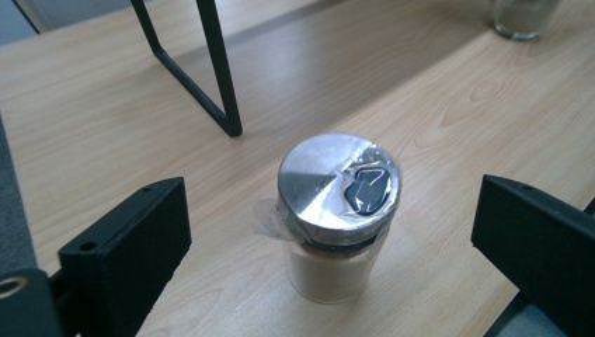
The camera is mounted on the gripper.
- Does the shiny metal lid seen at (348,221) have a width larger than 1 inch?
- Yes
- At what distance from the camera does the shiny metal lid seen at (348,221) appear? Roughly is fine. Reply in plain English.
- The shiny metal lid seen at (348,221) appears at a camera distance of 6 inches.
